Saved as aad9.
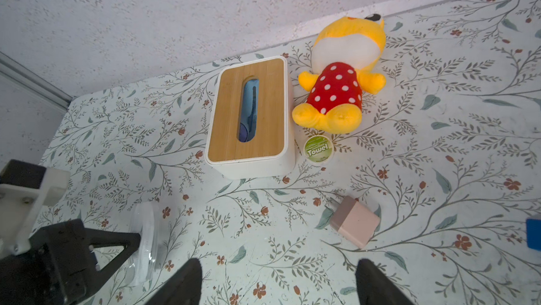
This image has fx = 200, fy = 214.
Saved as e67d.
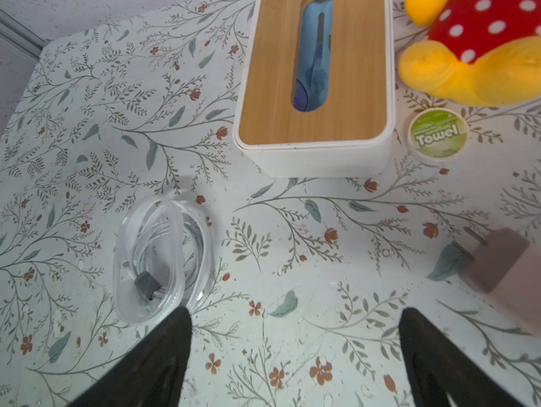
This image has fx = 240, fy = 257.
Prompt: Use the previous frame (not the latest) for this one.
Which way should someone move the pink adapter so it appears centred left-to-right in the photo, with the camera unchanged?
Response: left

